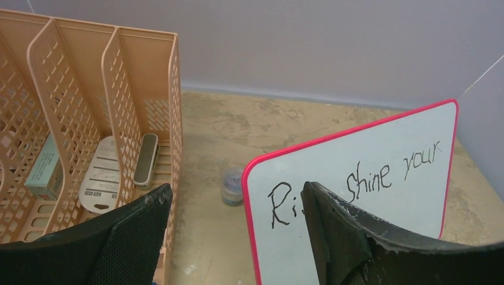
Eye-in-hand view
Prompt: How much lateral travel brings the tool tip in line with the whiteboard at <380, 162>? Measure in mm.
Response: I'd say 190 mm right.

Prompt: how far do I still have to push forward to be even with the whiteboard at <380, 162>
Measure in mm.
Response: Roughly 149 mm ahead of the tips.

